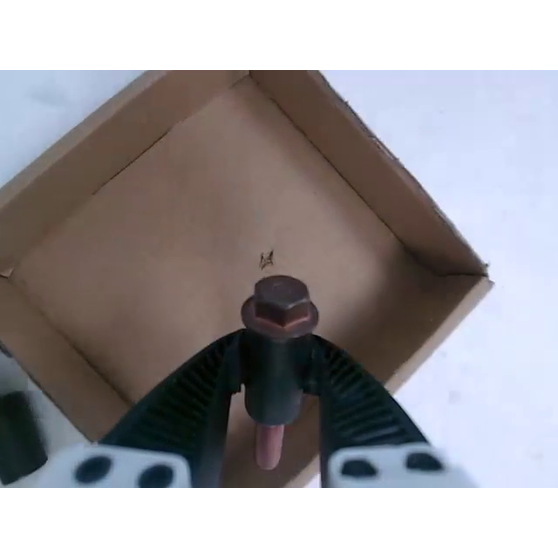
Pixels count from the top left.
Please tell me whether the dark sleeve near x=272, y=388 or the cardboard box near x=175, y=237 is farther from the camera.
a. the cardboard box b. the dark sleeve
a. the cardboard box
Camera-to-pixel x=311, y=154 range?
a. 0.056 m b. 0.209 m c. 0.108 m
b. 0.209 m
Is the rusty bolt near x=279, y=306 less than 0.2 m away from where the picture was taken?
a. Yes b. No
a. Yes
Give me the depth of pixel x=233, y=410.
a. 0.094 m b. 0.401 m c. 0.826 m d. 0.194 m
d. 0.194 m
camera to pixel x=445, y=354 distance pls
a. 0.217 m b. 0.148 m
a. 0.217 m
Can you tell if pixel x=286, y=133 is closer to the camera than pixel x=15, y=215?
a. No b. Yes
a. No
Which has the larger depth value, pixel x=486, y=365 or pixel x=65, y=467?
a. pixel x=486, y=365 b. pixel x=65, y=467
a. pixel x=486, y=365
